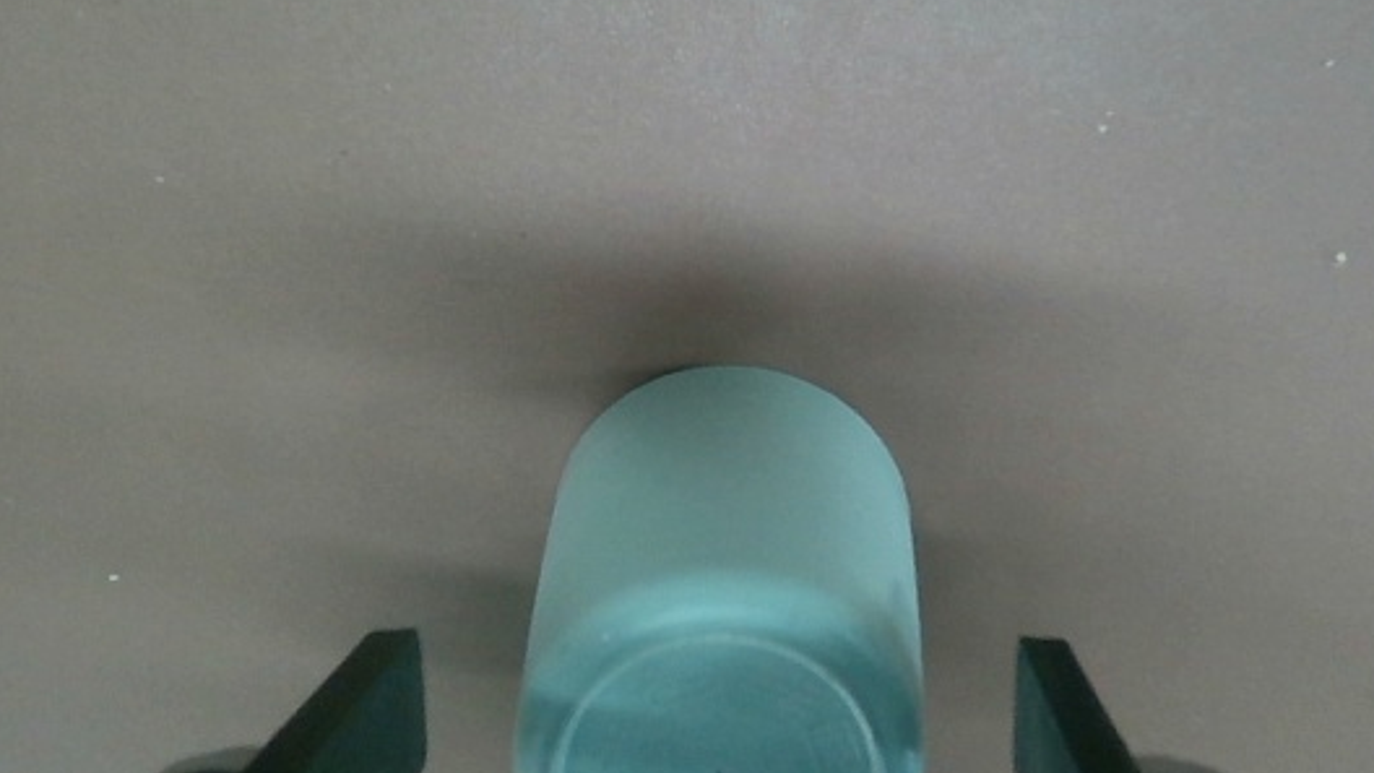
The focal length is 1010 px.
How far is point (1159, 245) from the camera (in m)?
0.205
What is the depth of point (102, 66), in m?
0.198
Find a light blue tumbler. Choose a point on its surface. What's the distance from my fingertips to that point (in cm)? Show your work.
Where the fingertips would meet: at (728, 662), depth ~ 16.4 cm
Light blue tumbler: at (722, 709), depth ~ 12.9 cm
Forward = object depth - fingertip depth = 12.9 - 16.4 = -3.5 cm
Right of the fingertips ~ 0.1 cm
Down from the fingertips ~ -0.7 cm
Distance = sqrt(forward**2 + right**2 + down**2) = sqrt((-3.5)**2 + 0.1**2 + (-0.7)**2) = 3.6 cm
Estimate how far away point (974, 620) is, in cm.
21.8
